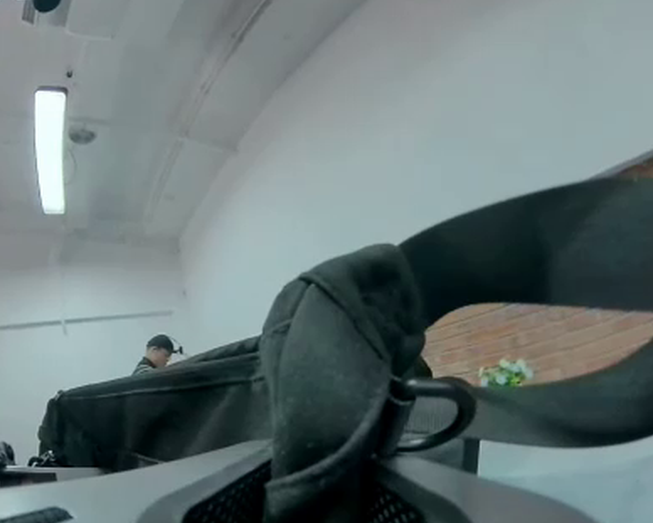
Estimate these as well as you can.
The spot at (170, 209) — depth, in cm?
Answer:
245.1 cm.
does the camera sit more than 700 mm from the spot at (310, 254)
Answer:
Yes.
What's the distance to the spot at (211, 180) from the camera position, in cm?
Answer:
233.4 cm.
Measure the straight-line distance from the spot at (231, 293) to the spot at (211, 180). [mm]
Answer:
1149 mm.
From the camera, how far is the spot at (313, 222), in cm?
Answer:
144.1 cm.
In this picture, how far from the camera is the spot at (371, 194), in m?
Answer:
1.213 m.
